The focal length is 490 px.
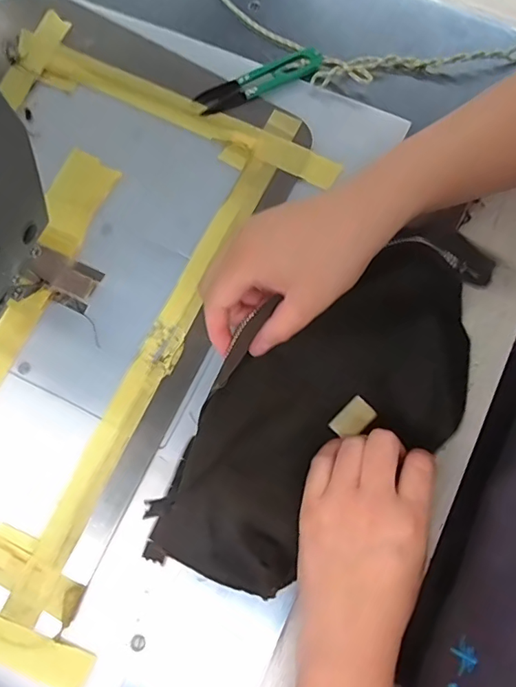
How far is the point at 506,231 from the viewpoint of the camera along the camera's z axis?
381mm

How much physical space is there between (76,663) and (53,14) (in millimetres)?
488

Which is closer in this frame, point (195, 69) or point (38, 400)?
point (38, 400)

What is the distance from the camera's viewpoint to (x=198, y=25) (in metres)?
0.413

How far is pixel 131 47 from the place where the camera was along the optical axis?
16.12 inches

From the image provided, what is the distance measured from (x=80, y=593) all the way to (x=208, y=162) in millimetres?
314

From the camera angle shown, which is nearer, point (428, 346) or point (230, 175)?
point (428, 346)

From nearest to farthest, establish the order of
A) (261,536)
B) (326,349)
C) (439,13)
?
(261,536) → (326,349) → (439,13)

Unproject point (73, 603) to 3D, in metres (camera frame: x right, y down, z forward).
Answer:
(-0.114, 0.161, 0.304)

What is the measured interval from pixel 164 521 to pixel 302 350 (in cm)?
13.6

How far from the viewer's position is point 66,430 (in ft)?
1.104

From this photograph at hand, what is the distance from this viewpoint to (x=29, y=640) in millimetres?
302

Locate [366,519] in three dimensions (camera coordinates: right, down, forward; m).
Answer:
(0.058, 0.095, 0.264)

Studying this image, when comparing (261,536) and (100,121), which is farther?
(100,121)

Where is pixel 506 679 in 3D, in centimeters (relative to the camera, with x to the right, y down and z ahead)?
(11.0, 14.9, 21.8)

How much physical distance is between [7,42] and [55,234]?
181mm

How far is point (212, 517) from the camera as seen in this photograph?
0.959ft

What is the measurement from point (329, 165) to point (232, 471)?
23.8 centimetres

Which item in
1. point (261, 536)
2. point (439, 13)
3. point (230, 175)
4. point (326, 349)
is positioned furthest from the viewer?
point (439, 13)

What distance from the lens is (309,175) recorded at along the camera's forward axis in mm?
372

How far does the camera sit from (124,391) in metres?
0.339

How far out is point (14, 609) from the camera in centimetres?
30.7

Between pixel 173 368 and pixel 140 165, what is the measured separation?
0.162 m
